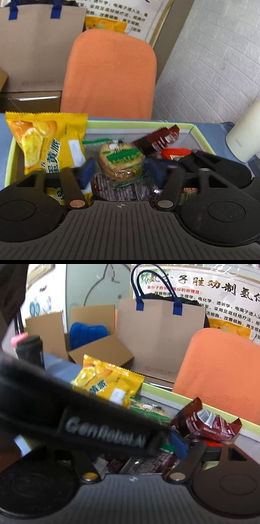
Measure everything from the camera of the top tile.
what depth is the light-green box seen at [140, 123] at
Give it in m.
Looks like 0.217 m.
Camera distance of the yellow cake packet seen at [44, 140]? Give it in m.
Depth: 0.127 m.
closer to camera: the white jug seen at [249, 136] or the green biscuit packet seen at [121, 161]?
the green biscuit packet
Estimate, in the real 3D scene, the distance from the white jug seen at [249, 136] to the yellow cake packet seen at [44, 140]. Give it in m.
The distance is about 0.529 m.
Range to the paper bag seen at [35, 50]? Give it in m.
About 0.447 m.
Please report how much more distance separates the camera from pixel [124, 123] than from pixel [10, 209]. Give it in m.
Pixel [124, 123] sits 0.162 m further back.
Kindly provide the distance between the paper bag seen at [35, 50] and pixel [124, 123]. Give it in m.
Roughly 0.537 m.
